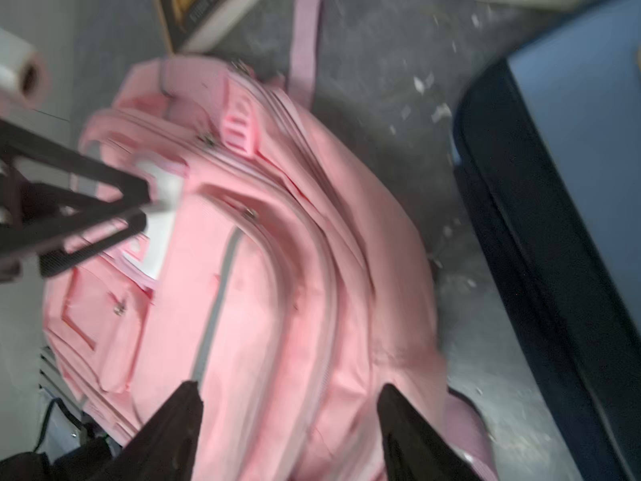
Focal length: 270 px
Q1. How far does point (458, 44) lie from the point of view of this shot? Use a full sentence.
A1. Point (458, 44) appears at a camera distance of 184mm.

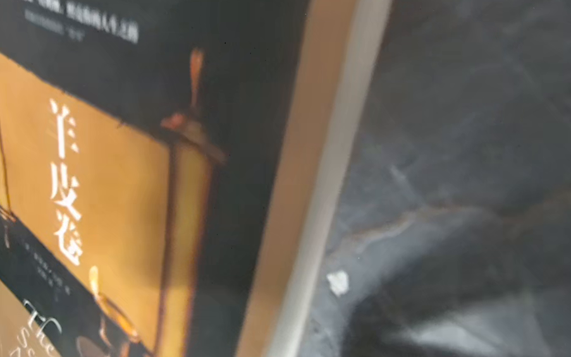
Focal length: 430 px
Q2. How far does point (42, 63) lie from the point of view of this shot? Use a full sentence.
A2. Point (42, 63) appears at a camera distance of 103mm.

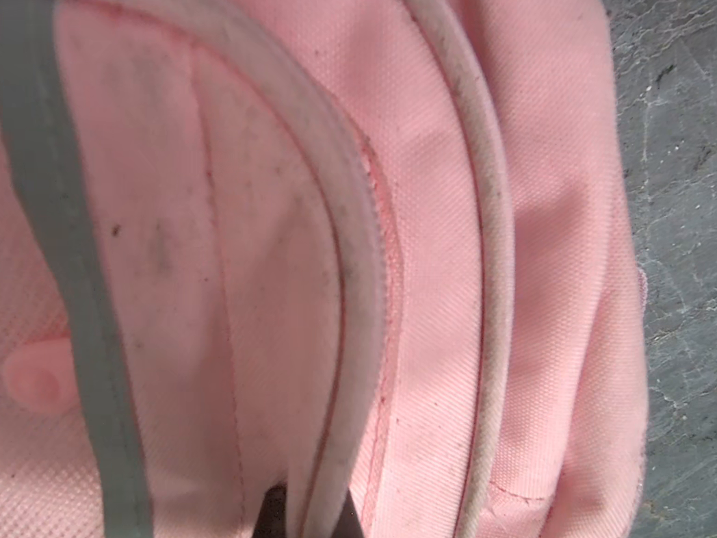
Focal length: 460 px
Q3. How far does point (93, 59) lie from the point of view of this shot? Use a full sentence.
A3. Point (93, 59) appears at a camera distance of 62mm.

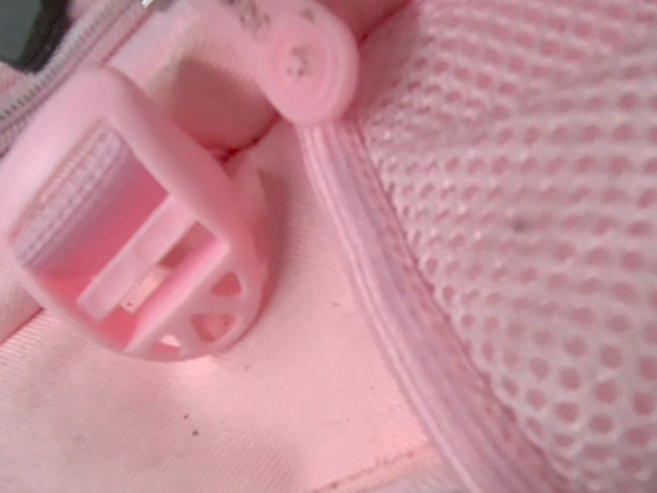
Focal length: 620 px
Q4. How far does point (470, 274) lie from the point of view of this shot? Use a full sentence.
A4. Point (470, 274) appears at a camera distance of 67mm.

